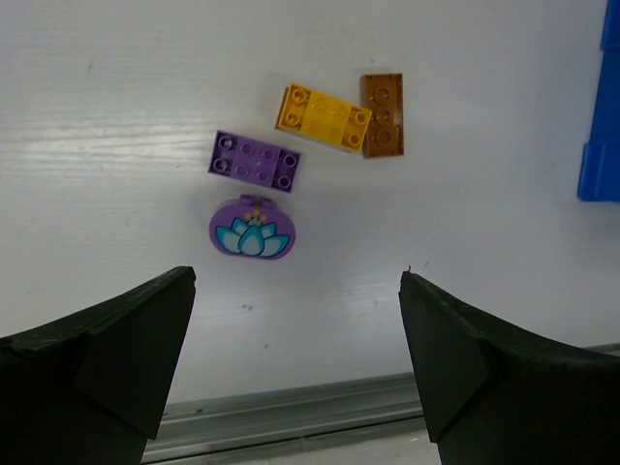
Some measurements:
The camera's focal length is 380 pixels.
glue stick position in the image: no glue stick visible
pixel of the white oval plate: no white oval plate visible
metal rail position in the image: column 291, row 425
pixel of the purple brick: column 254, row 161
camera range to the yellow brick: 27 cm
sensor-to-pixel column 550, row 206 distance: 36 cm
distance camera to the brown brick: 30 cm
